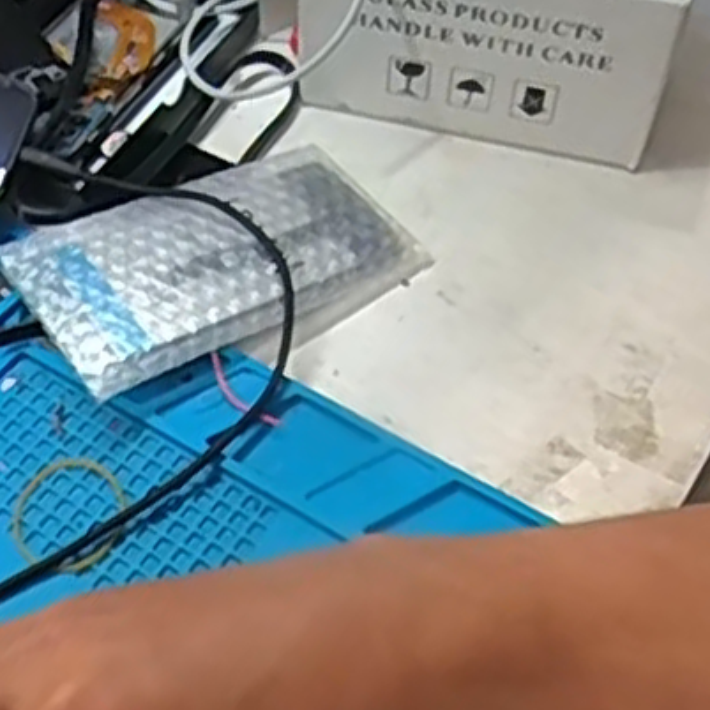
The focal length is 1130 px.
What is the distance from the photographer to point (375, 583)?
0.327 m

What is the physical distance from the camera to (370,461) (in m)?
0.442

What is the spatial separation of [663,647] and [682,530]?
4.2 centimetres

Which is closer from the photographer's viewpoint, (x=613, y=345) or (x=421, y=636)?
(x=421, y=636)

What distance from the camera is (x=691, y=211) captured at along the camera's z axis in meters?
0.551

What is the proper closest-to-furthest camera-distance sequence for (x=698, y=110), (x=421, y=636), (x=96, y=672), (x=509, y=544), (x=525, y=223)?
(x=96, y=672) < (x=421, y=636) < (x=509, y=544) < (x=525, y=223) < (x=698, y=110)

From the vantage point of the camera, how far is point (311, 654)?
305 millimetres

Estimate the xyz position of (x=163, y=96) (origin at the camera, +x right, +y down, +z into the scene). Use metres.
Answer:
(-0.097, -0.130, 0.561)

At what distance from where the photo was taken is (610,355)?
1.607 feet

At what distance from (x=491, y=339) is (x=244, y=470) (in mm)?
127

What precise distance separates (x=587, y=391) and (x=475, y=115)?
0.164 metres

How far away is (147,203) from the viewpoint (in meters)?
0.498

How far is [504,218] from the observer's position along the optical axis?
539mm

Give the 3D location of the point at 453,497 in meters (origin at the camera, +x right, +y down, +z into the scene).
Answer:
(0.037, 0.054, 0.435)

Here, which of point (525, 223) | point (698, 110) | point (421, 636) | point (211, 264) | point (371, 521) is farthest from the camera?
point (698, 110)

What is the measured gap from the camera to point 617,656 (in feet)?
1.095

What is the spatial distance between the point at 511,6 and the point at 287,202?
0.440 feet

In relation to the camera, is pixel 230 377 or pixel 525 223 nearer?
pixel 230 377

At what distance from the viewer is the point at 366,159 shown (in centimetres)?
56.2

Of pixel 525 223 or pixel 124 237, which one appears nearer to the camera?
pixel 124 237

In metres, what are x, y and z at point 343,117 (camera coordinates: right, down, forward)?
(-0.006, -0.122, 0.580)

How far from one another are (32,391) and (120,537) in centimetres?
8.0

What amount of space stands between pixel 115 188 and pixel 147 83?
0.296ft
